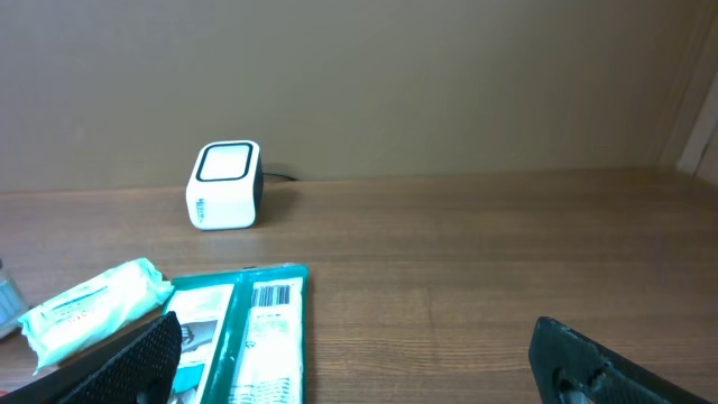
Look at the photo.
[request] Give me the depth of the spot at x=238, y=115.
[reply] 58.3 centimeters.
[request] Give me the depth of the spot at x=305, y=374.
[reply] 28.9 centimeters.
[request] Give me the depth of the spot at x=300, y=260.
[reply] 42.5 centimeters.
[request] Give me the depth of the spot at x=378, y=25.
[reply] 52.2 centimeters.
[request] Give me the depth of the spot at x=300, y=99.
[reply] 57.2 centimeters.
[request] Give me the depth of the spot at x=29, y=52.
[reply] 53.5 centimeters.
